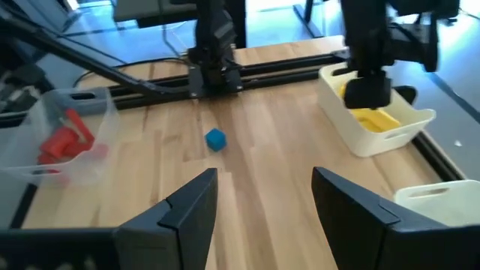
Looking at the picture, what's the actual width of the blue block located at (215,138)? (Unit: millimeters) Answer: 42
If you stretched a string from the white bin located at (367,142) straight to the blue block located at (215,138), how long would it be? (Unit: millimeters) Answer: 279
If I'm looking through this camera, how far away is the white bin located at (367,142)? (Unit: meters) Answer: 0.429
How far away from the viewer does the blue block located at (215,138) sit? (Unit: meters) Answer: 0.474
